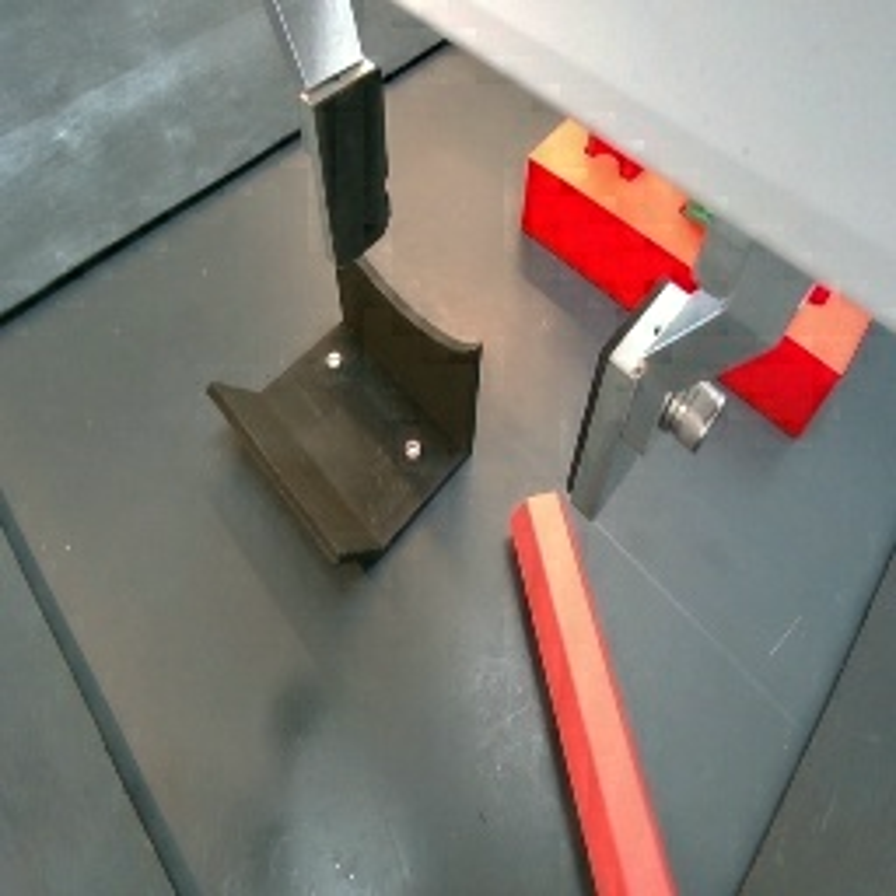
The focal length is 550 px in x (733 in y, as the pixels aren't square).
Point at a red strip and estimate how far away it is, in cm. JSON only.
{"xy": [628, 855], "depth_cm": 22.3}
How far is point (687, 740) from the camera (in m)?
0.272
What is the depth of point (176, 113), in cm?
43.5
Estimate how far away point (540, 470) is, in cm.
34.0
